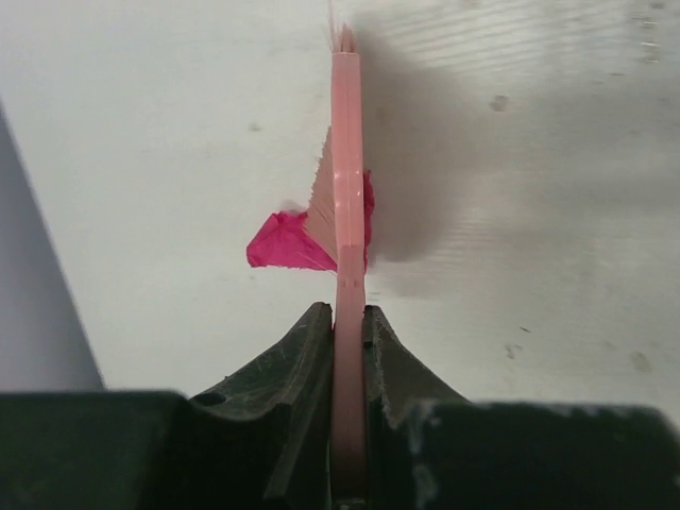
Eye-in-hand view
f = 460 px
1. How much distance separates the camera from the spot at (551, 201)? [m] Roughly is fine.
0.21 meters
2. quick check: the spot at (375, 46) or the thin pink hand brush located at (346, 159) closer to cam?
the thin pink hand brush located at (346, 159)
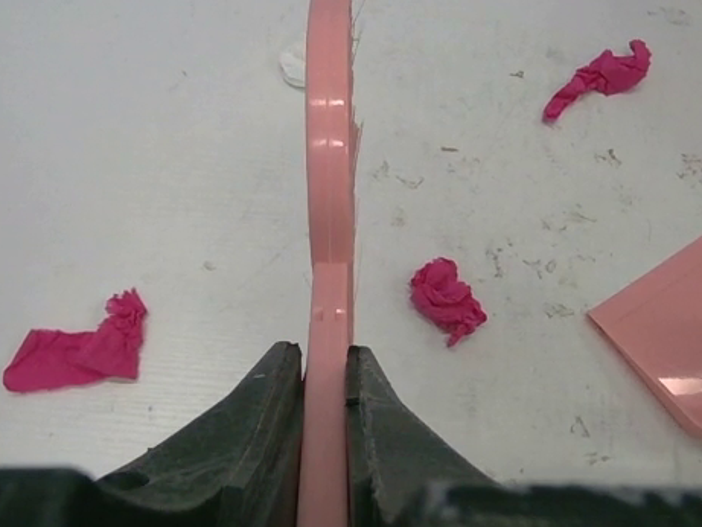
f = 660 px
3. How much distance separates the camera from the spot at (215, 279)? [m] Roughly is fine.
0.44 meters
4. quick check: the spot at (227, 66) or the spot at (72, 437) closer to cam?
the spot at (72, 437)
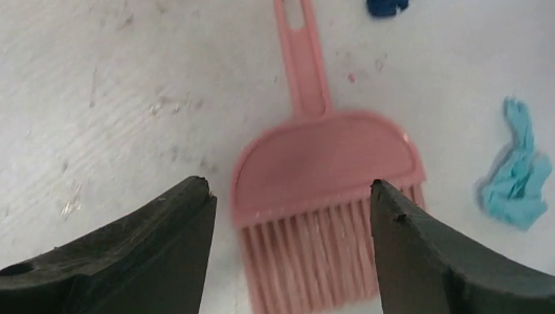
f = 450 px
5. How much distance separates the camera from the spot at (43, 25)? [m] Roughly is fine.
0.25 meters
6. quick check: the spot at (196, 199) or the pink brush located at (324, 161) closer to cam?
the spot at (196, 199)
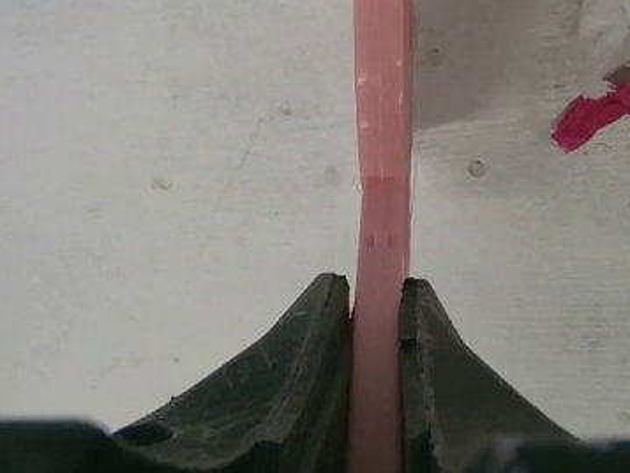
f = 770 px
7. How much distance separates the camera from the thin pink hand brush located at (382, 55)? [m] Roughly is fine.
0.15 meters
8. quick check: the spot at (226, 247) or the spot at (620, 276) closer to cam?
the spot at (620, 276)
